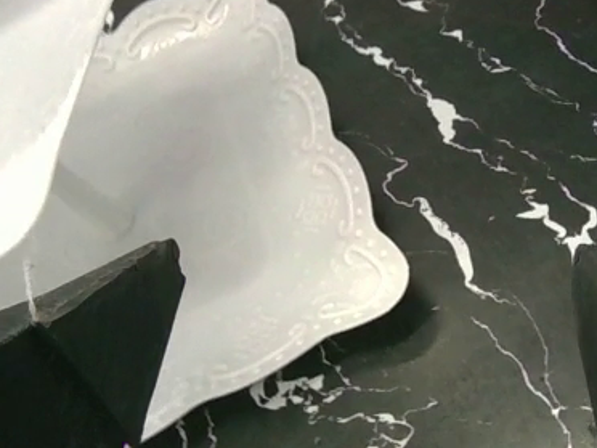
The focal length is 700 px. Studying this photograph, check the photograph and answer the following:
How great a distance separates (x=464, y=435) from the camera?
0.255 meters

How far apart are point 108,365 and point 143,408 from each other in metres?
0.020

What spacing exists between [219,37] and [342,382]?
0.704ft

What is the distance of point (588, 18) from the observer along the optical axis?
1.069 ft

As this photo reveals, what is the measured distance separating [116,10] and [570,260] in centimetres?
33.3

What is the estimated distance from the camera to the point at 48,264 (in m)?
0.369

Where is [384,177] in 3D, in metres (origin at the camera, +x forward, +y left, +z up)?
(0.323, -0.041, 0.022)

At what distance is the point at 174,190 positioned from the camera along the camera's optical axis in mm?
363

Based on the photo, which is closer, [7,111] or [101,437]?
[101,437]

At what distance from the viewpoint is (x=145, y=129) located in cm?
39.4

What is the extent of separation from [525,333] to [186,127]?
210 millimetres

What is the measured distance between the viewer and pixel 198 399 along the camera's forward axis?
0.283 metres

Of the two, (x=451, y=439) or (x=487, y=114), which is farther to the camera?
(x=487, y=114)

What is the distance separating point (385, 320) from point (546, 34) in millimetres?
165

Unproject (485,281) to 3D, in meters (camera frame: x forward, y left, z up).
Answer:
(0.281, -0.077, -0.024)

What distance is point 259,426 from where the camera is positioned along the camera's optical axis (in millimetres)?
287

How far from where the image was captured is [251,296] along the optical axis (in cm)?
31.3

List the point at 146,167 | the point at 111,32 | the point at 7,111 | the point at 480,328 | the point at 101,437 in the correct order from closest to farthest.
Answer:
the point at 101,437
the point at 7,111
the point at 480,328
the point at 146,167
the point at 111,32

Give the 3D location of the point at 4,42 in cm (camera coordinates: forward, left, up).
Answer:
(23.4, 9.3, 5.8)

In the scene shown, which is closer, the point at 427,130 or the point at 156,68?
the point at 427,130

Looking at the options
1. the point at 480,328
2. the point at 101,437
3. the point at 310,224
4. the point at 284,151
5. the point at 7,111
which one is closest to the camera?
the point at 101,437

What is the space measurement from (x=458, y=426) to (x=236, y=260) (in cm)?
12.5

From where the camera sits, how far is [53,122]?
19.5cm
